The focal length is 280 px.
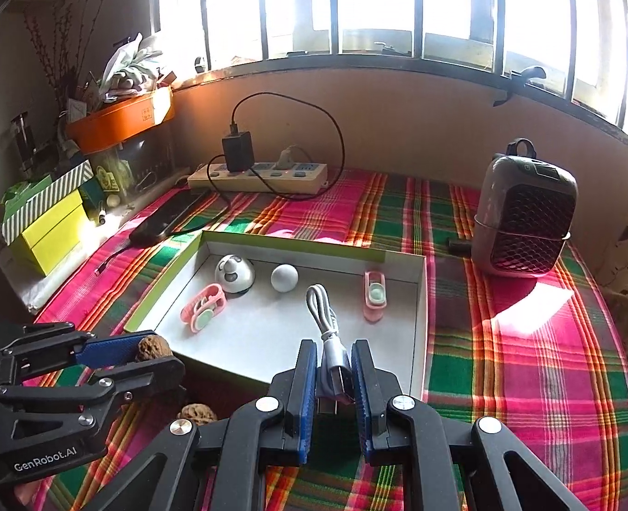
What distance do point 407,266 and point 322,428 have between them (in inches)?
6.40

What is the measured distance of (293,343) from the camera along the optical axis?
225 mm

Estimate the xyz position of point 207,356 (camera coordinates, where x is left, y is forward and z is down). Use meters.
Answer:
(0.092, 0.218, 0.084)

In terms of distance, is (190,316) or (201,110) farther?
(201,110)

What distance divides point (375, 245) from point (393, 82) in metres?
0.29

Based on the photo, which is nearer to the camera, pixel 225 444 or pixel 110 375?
pixel 225 444

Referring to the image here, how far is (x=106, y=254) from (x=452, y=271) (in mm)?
483

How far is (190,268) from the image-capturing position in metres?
0.29

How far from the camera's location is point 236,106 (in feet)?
1.62

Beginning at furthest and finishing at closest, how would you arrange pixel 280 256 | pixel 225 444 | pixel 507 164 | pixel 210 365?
pixel 280 256
pixel 507 164
pixel 210 365
pixel 225 444

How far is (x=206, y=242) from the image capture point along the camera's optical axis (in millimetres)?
313

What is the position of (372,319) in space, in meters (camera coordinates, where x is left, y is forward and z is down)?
(-0.050, 0.235, 0.055)

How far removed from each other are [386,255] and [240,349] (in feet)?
0.51

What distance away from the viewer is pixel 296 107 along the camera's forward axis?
0.48 m

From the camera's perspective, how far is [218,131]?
1.824 ft

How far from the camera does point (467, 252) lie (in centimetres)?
30.0

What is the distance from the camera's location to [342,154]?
1.660ft

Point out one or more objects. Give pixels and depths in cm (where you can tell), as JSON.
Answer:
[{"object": "plaid cloth", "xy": [516, 360], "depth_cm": 18.7}, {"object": "grey mini heater", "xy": [525, 217], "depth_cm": 21.4}, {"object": "dark phone", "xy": [172, 215], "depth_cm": 39.9}, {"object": "power strip", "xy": [259, 176], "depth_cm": 44.2}, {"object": "short white USB cable", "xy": [327, 325]}]
